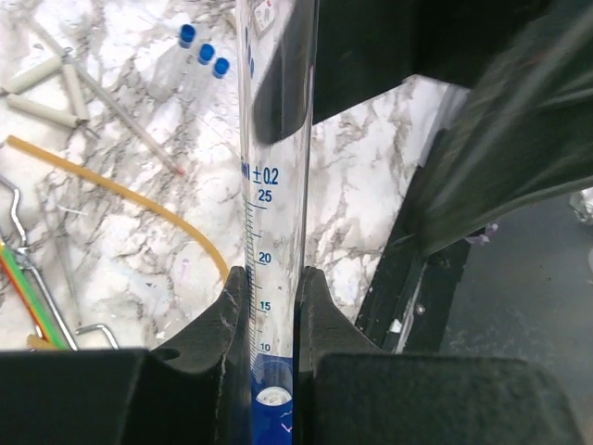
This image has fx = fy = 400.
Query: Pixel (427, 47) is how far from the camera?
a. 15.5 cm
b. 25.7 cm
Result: a. 15.5 cm
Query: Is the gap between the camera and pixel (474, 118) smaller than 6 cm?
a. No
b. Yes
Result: a. No
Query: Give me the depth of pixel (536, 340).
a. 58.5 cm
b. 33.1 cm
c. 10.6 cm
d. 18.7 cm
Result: a. 58.5 cm
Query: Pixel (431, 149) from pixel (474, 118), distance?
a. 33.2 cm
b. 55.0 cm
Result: b. 55.0 cm
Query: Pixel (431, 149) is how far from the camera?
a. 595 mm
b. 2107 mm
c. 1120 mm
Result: a. 595 mm
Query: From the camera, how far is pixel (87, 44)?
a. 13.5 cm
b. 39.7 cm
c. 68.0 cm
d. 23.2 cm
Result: b. 39.7 cm
